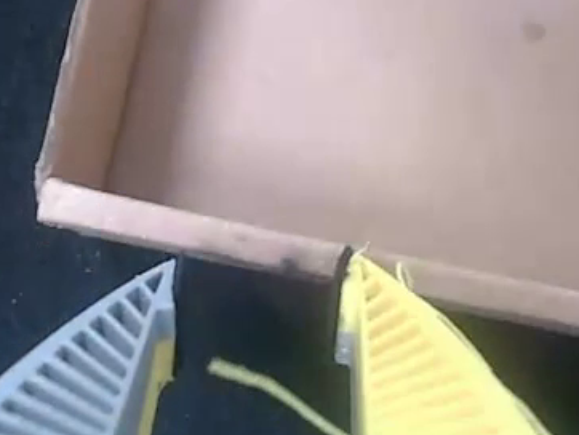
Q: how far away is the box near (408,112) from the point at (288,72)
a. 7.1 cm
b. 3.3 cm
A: b.
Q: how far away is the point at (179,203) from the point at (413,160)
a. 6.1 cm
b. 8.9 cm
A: a.
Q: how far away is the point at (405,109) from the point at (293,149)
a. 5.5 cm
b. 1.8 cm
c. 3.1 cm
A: c.
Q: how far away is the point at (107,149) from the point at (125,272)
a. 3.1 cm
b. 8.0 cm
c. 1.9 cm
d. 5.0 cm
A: a.
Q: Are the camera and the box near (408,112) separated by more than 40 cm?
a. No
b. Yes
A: a.
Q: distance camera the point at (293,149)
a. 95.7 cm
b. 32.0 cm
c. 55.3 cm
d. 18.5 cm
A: d.
